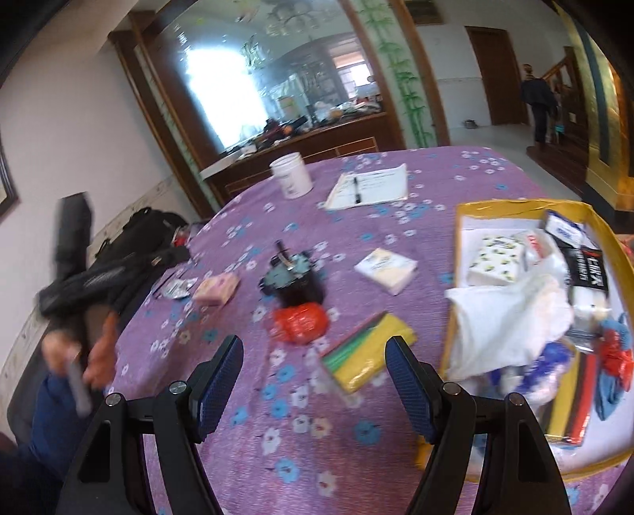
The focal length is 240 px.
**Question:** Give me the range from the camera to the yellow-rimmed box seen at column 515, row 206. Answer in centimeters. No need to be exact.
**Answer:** 23 centimeters

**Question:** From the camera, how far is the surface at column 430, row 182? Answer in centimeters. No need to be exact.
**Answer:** 44 centimeters

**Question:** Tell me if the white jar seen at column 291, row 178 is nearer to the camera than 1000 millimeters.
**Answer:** yes

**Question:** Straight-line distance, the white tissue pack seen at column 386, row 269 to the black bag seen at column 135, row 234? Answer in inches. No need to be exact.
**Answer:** 59 inches

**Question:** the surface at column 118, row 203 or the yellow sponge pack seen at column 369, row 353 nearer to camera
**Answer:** the yellow sponge pack seen at column 369, row 353

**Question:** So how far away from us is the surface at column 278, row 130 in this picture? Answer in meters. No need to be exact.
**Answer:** 1.21 meters

